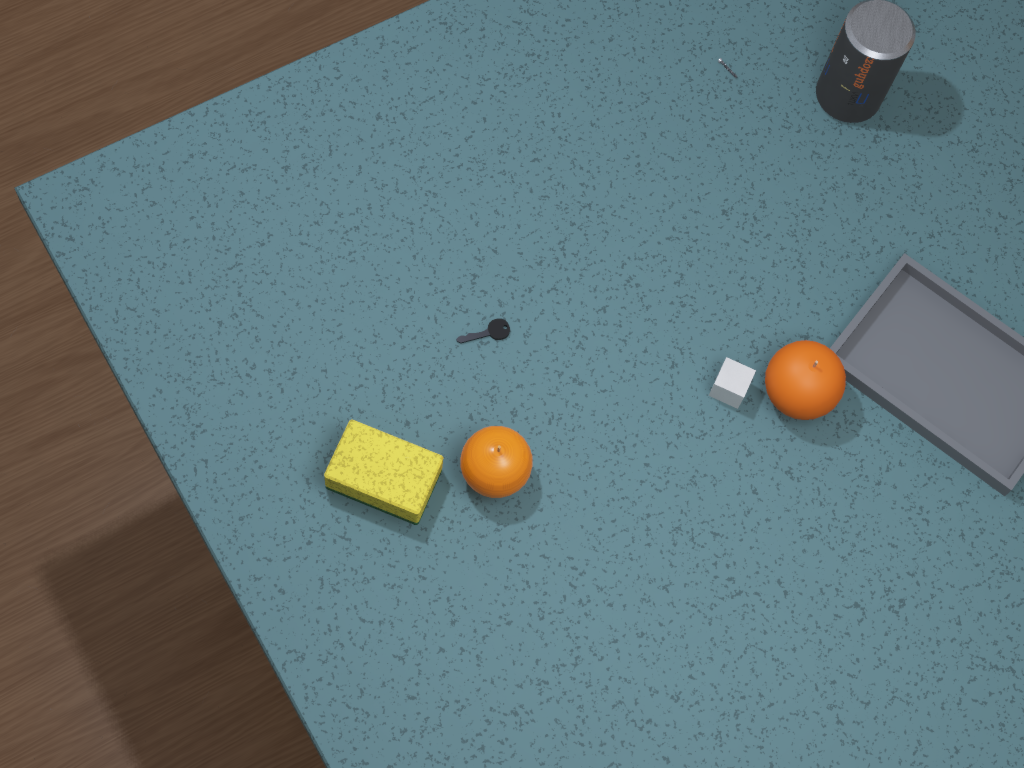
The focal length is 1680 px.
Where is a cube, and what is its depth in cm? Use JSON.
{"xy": [732, 383], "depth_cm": 150.9}
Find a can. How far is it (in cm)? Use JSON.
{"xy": [865, 60], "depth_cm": 154.9}
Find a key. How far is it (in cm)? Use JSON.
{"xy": [491, 331], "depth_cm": 153.9}
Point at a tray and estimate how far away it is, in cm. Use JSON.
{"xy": [941, 370], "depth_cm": 155.8}
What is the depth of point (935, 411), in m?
1.542
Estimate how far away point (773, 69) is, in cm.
166.9
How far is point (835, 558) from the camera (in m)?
1.486
